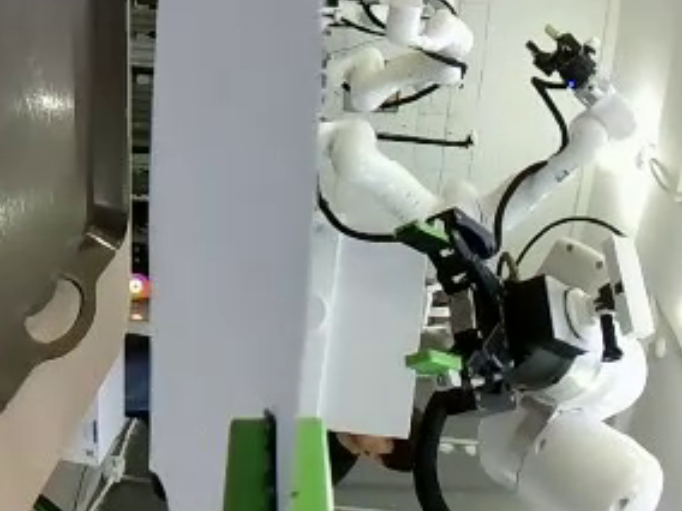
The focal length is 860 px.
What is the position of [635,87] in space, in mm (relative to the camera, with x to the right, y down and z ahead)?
(1710, -948, 4740)

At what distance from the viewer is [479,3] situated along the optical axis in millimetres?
5156

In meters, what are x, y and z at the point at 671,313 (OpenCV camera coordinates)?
(1.625, 0.289, 4.044)

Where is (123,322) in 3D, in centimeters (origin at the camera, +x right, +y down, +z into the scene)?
(-23.0, 7.3, 89.9)

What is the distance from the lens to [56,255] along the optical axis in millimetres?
647

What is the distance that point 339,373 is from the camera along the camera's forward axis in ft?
8.30

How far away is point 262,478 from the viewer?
0.12m

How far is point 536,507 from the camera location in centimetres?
73.7

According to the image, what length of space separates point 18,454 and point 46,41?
0.31 metres

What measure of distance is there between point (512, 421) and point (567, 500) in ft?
0.29

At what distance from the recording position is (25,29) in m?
0.54

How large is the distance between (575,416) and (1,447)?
472mm

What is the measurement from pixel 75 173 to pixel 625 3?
4.93 metres

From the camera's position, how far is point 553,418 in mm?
731

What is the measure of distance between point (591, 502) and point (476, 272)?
9.09 inches

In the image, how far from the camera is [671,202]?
4148 millimetres

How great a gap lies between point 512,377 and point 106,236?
0.36 metres

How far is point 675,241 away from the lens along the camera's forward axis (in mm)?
4041
